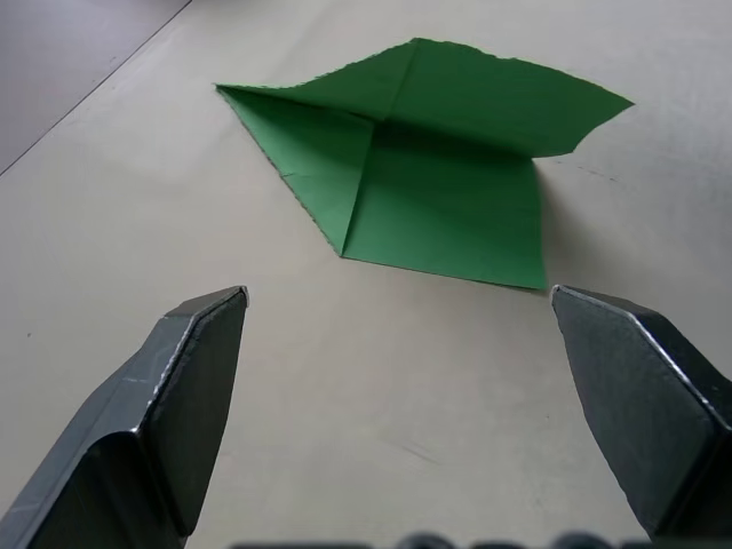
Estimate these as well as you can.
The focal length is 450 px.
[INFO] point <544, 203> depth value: 8 in
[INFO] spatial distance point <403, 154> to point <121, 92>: 5 in
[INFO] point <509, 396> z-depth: 6 in
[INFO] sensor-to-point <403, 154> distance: 8 in
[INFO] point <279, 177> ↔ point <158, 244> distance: 2 in
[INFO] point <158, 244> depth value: 6 in
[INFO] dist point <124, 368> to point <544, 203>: 7 in
